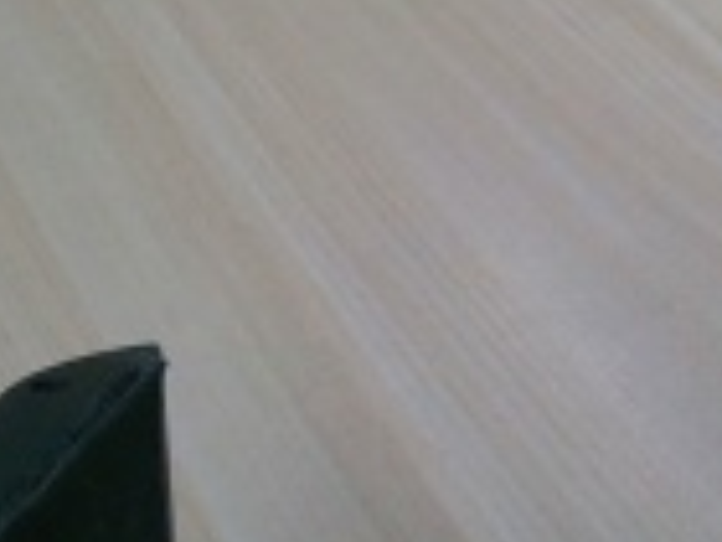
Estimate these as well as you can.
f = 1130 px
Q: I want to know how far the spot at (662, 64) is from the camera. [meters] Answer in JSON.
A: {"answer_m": 0.206}
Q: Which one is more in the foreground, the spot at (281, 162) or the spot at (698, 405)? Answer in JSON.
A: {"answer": "spot at (698, 405)"}
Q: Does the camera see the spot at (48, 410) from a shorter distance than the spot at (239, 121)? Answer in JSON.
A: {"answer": true}
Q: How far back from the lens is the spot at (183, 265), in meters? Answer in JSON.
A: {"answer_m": 0.192}
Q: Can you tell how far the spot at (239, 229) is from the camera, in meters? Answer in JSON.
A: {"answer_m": 0.195}
